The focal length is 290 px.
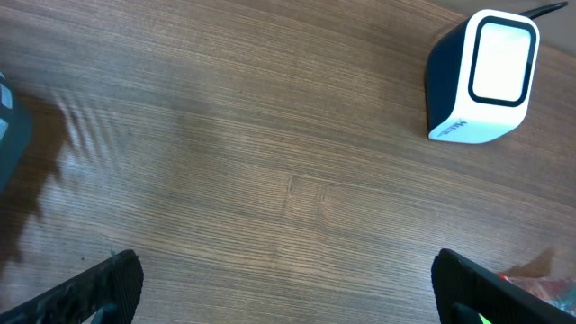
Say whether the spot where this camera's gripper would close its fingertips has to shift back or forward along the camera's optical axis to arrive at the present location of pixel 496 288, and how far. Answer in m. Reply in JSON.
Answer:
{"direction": "back", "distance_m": 0.028}

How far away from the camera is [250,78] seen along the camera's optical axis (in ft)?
1.026

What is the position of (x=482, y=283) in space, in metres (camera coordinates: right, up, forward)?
(0.048, -0.030, 0.071)

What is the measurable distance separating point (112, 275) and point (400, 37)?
39.3cm

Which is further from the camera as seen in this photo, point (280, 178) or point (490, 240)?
point (490, 240)

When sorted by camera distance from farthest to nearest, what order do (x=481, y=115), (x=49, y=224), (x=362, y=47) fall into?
(x=362, y=47) > (x=481, y=115) > (x=49, y=224)

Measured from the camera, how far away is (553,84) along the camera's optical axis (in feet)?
1.345

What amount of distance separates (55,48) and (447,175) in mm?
433

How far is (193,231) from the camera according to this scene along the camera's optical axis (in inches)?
10.62

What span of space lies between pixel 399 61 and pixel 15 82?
40.0cm

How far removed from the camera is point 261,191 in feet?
0.954

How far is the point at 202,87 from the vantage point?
29.9 centimetres

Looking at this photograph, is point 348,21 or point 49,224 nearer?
point 49,224

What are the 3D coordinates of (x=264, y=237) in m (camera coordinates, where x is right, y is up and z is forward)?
(-0.024, -0.072, 0.283)

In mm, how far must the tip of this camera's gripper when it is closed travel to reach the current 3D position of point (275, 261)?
195

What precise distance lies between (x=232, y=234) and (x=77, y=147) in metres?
0.162

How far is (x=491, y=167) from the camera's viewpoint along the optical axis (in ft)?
1.174

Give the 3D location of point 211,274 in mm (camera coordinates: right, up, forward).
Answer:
(-70, -101, 266)

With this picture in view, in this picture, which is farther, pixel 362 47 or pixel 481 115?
pixel 362 47

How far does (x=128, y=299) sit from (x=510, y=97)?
1.186ft

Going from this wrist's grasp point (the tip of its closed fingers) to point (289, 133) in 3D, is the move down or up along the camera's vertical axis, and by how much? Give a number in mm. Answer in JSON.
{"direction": "up", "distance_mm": 65}

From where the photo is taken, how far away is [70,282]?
71 millimetres

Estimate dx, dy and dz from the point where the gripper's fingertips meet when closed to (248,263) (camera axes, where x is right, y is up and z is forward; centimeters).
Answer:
(-3.7, -6.1, 17.9)

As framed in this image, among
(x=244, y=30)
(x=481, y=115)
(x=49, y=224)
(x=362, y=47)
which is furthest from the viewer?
(x=362, y=47)

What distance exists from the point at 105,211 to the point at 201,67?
0.167 metres

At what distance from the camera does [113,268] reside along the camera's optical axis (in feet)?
0.267

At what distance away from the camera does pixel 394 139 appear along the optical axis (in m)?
0.335
